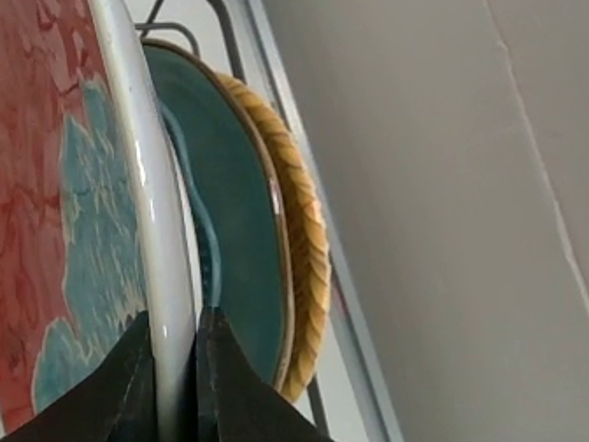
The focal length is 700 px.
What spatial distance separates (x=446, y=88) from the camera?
42.4cm

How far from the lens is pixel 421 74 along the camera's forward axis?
43.7 centimetres

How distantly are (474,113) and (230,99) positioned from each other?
0.666 ft

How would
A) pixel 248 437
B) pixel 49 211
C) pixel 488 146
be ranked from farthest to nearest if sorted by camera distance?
1. pixel 488 146
2. pixel 49 211
3. pixel 248 437

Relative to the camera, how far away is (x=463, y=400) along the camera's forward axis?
0.475m

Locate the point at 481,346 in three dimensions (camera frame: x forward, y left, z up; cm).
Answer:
(45.1, -11.6, -7.9)

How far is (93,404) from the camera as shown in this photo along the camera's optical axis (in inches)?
3.45

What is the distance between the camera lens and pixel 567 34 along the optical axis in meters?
0.352

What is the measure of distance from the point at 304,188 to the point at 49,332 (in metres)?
0.113

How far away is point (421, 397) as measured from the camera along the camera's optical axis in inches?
19.97

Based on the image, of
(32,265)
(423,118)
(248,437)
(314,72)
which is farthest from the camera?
(314,72)

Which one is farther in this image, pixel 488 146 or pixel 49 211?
pixel 488 146

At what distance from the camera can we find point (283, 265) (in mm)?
239

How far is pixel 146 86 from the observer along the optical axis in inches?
4.86

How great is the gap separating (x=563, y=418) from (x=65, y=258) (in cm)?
32.7

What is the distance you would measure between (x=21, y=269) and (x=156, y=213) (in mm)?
127

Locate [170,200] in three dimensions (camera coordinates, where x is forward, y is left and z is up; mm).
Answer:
(119, 22, 3)

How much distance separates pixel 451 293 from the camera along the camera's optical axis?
0.461 metres

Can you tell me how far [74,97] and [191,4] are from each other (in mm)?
328

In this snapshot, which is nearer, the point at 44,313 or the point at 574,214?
the point at 44,313

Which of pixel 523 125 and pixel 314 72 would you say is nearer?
pixel 523 125

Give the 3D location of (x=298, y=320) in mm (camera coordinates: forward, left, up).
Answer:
(277, -1, -39)

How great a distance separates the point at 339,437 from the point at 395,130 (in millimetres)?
206
